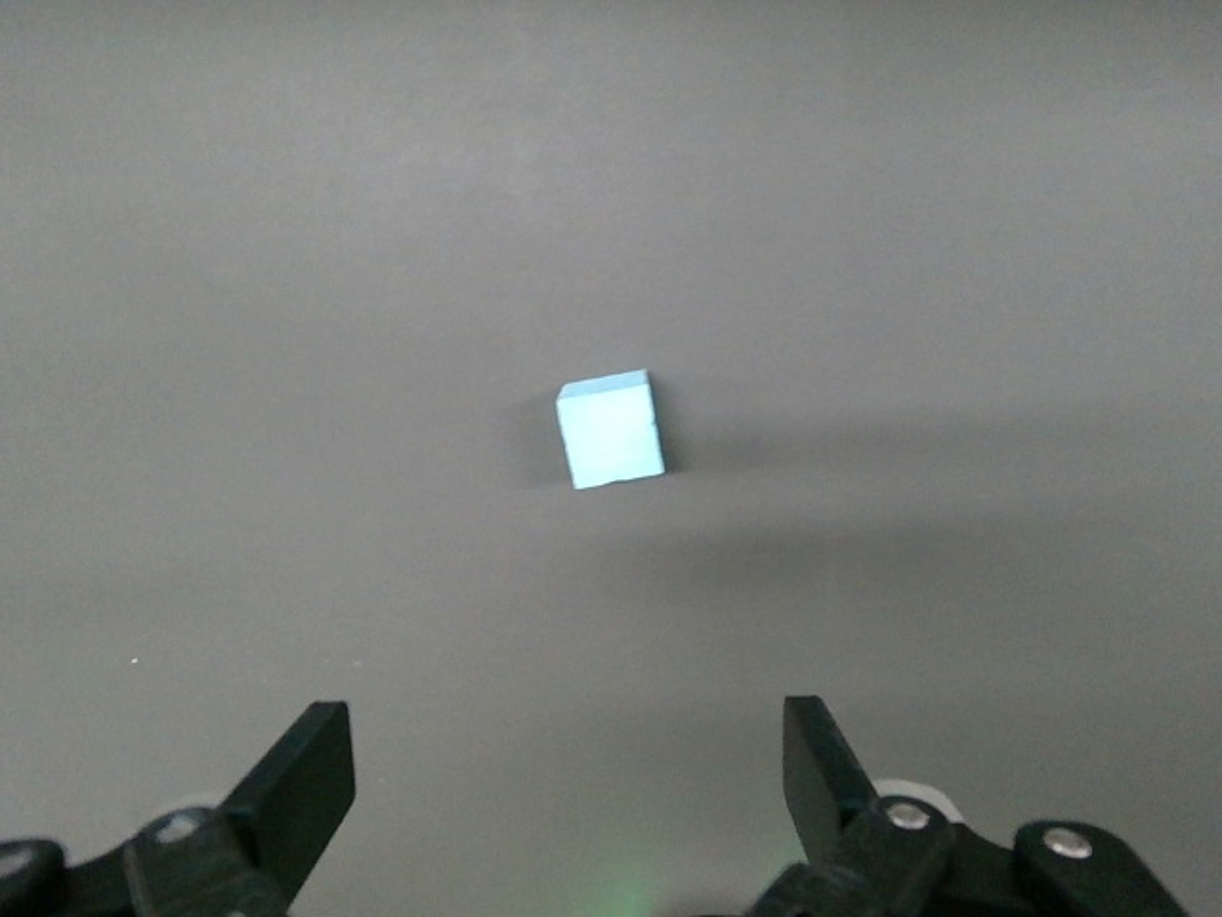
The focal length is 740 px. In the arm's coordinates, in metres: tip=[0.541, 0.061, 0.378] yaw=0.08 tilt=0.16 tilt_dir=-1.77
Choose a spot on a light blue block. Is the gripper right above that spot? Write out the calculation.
Light blue block: pixel (608, 428)
Where the gripper would land: (623, 441)
Gap right in the image ≈ -0.010 m
Gap up in the image ≈ 0.008 m
Image right, in the arm's axes = (cos(yaw), sin(yaw)) = (cos(0.08), sin(0.08)) = (0.997, 0.080)
Image up, in the arm's axes = (-sin(yaw), cos(yaw)) = (-0.080, 0.997)
Move = gap right × image right + gap up × image up = -0.010 × (0.997, 0.080) + 0.008 × (-0.080, 0.997) = (-0.011, 0.007) m
Target = tip + move = (0.541, 0.061) + (-0.011, 0.007) = (0.530, 0.068) m
Distance to move = √((-0.011)² + 0.007²) = 0.013 m
Lined up (within 0.02 m)? 0.013 < 0.02, so yes
